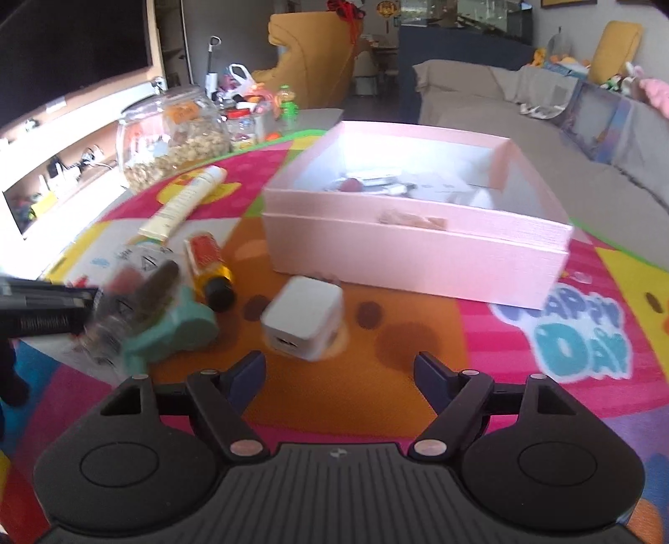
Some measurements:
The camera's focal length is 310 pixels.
At which pixel can you see the open pink box, and how far away, in centimeters?
Answer:
column 418, row 247, 18 centimetres
Estimate the distance from the camera to the surface at column 256, row 411. Report lengths in centimeters. Number only.
Answer:
15
Camera distance of the surface at column 372, row 66 (centimeters)? Number only.
Answer:
310
